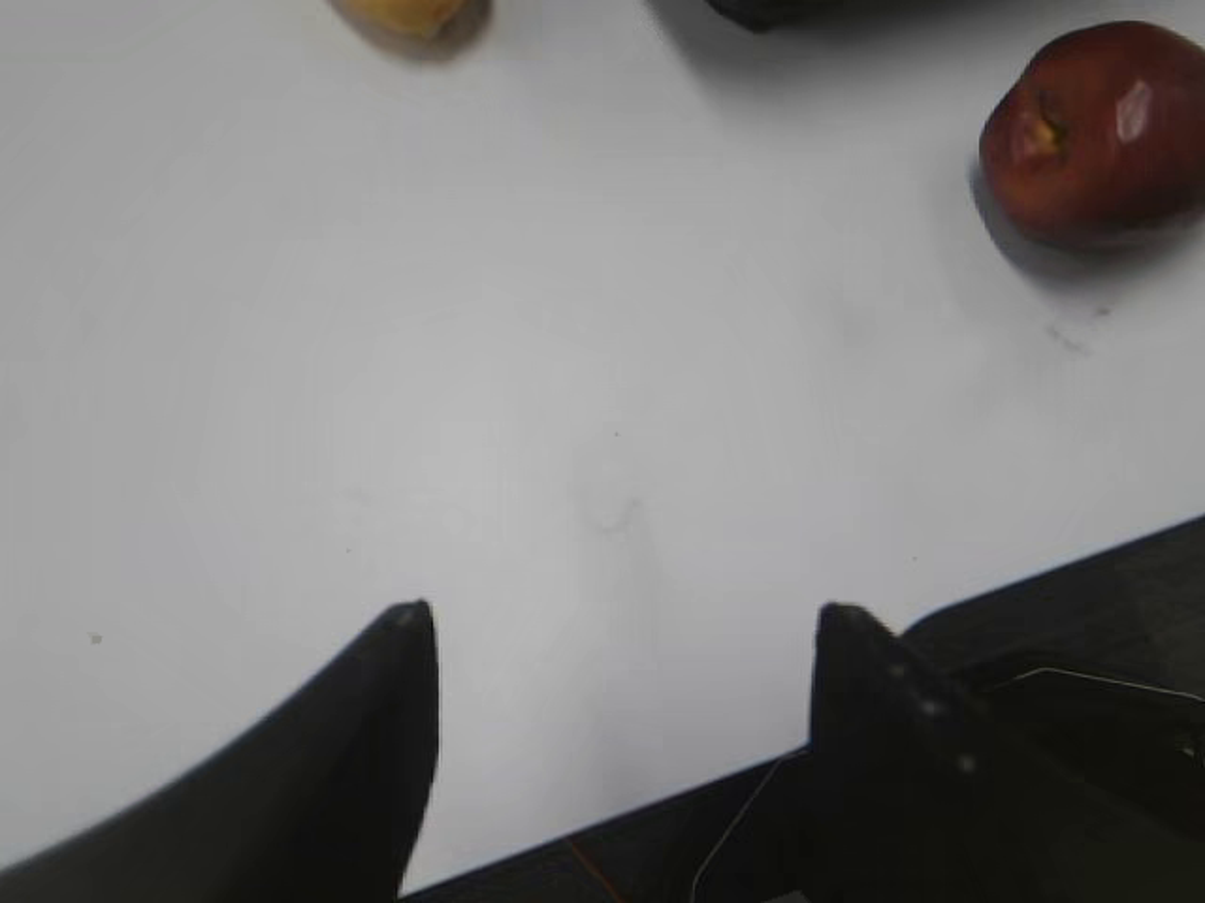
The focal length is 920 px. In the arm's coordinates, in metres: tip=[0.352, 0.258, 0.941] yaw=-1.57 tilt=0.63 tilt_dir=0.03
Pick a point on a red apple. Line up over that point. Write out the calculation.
Red apple: pixel (1100, 128)
Where the gripper would land: (619, 666)
Gap right in the image ≈ 0.142 m
Gap up in the image ≈ 0.158 m
Image right, in the arm's axes = (cos(yaw), sin(yaw)) = (cos(-1.57), sin(-1.57)) = (0.001, -1.000)
Image up, in the arm's axes = (-sin(yaw), cos(yaw)) = (1.000, 0.001)
Move = gap right · image right + gap up · image up = 0.142 · (0.001, -1.000) + 0.158 · (1.000, 0.001) = (0.158, -0.142) m
Target = tip + move = (0.352, 0.258) + (0.158, -0.142) = (0.510, 0.116) m
Distance to move = √(0.158² + (-0.142)²) = 0.212 m
Lined up already (within 0.02 m)? 0.212 ≥ 0.02, so no
